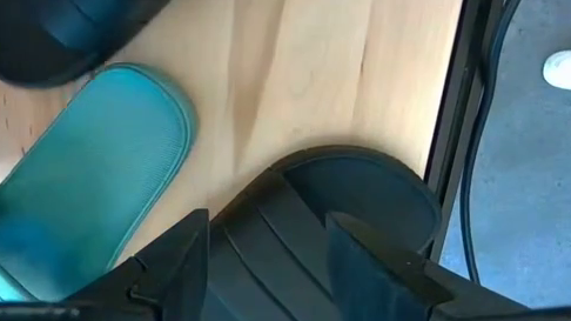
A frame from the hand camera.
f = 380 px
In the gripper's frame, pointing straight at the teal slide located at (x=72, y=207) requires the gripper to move down.
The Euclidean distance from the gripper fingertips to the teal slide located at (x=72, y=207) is 190 millimeters.
